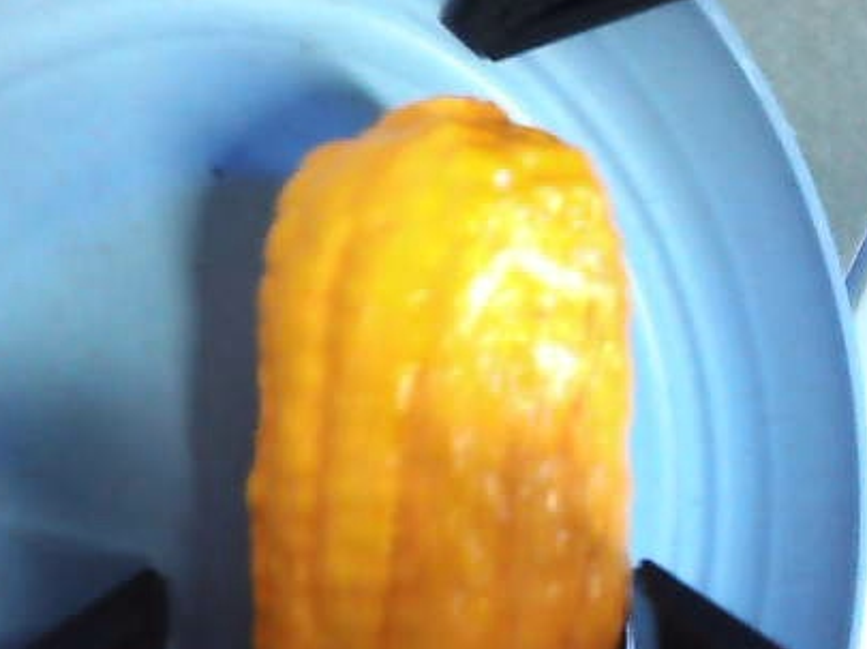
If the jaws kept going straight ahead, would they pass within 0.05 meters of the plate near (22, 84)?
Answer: no
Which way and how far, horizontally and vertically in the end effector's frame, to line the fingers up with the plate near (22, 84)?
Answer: It's 4.8 centimeters left and 6.0 centimeters up.
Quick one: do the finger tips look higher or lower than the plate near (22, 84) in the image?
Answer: In the image, the finger tips appear lower than the plate near (22, 84).
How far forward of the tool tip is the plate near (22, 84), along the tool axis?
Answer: 2.0 centimeters in the pointing direction.
